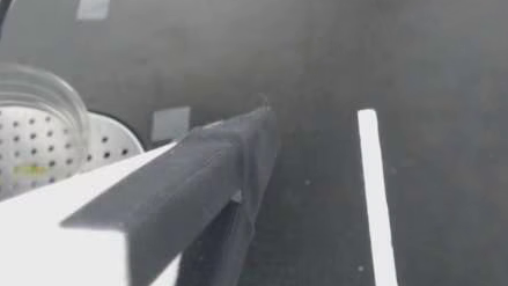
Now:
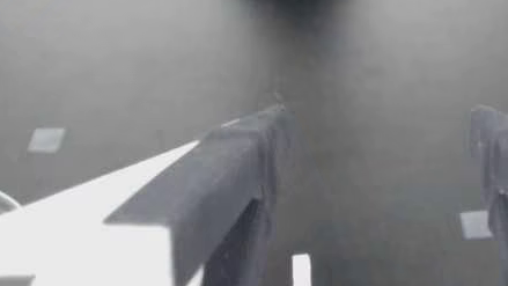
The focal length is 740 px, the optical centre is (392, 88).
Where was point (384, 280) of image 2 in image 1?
[457, 131]
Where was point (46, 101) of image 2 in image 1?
out of view
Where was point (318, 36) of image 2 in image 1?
out of view
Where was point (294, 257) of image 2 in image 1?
[360, 112]
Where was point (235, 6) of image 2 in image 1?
out of view
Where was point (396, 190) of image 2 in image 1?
[464, 33]
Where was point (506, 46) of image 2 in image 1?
out of view
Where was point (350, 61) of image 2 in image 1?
out of view
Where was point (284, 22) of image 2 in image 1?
out of view
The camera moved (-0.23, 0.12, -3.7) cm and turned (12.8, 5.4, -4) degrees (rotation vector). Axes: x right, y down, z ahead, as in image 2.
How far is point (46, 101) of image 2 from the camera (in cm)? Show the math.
Same point in image 1: out of view, so can't triangulate
Estimated depth: about 47.9 cm
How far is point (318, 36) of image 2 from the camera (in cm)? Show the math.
Same point in image 1: out of view, so can't triangulate
Estimated depth: about 53.7 cm
